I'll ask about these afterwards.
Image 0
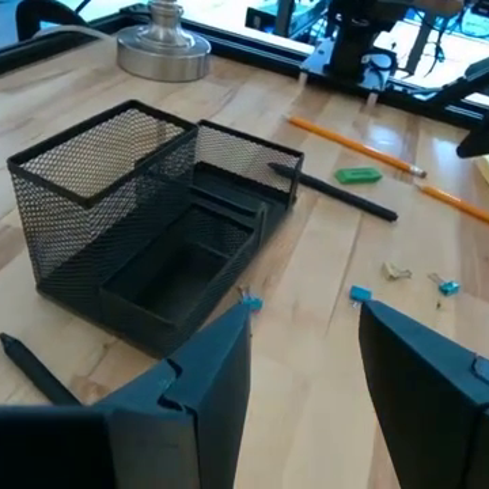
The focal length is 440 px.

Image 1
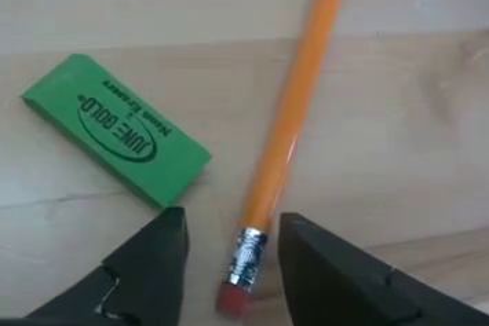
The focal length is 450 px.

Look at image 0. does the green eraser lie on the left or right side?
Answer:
Right.
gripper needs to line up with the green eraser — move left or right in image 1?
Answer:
Left.
